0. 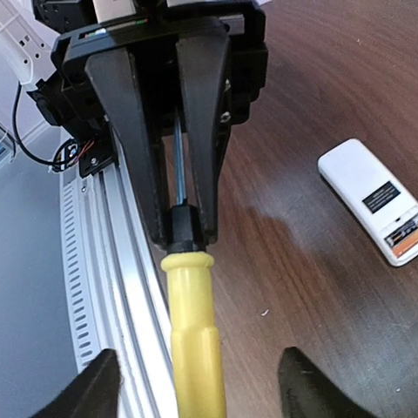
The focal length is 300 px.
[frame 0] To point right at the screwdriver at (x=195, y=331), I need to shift two millimetres left and fifteen millimetres up.
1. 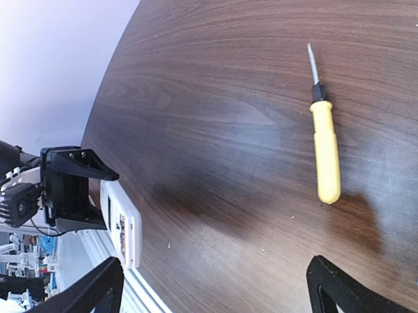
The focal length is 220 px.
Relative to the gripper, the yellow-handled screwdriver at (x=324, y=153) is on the right.
